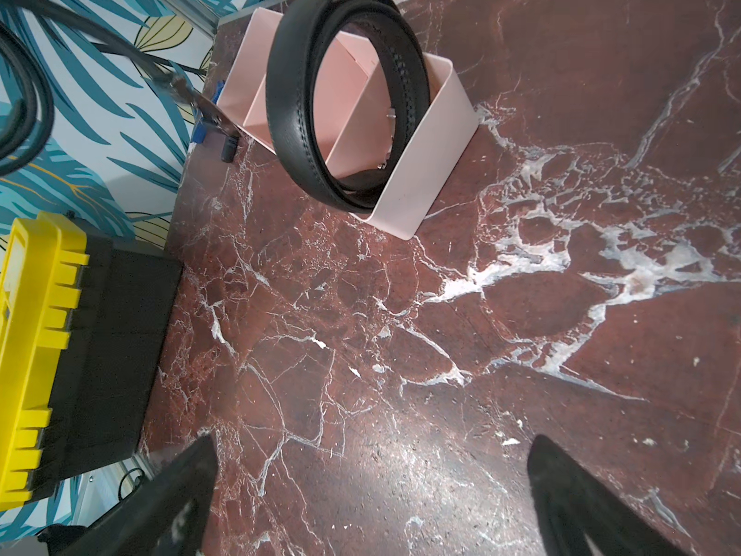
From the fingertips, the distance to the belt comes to 186 millimetres.
